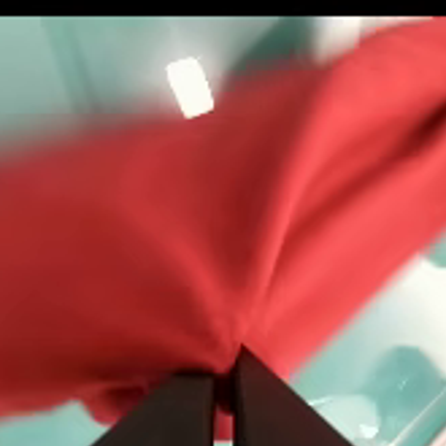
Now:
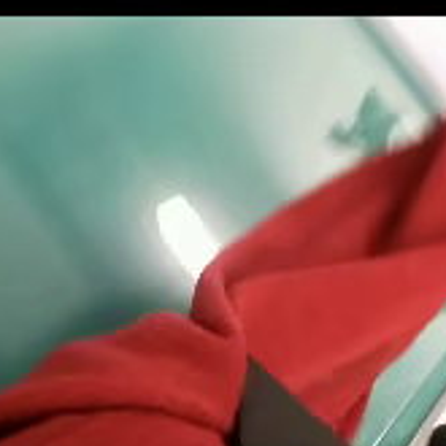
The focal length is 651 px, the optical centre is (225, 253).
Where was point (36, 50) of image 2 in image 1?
out of view
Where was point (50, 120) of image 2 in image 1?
out of view
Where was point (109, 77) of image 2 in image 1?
out of view
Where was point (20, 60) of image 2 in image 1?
out of view
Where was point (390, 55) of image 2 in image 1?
out of view
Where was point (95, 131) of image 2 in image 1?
out of view
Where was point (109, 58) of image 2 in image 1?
out of view
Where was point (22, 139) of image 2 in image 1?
out of view
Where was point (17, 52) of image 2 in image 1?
out of view
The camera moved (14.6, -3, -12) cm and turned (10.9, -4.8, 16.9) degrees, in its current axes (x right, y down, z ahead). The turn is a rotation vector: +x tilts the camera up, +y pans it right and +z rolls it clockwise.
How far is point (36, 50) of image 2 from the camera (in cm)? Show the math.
Match in image 1: out of view, so can't triangulate
Depth ≈ 64.2 cm
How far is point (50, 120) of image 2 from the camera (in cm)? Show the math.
Match in image 1: out of view, so can't triangulate
Depth ≈ 61.9 cm
